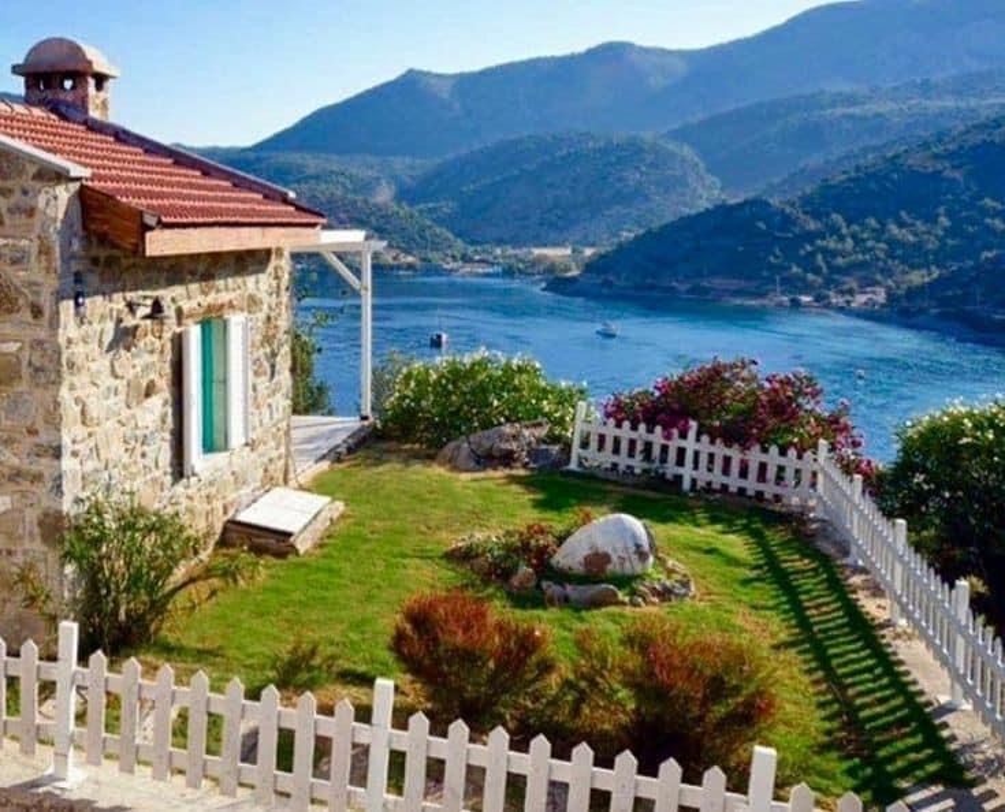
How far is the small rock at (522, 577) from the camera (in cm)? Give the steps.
Opposite edges: (507, 581), (537, 581)
Actual size ≈ 24.8 cm
Size in pixels = 537 - 507 = 30 px
Focal length ≈ 1080 px
Distance from the camera = focal length · actual size / size in pixels = 1080 · 24.8 / 30 = 892.8 cm
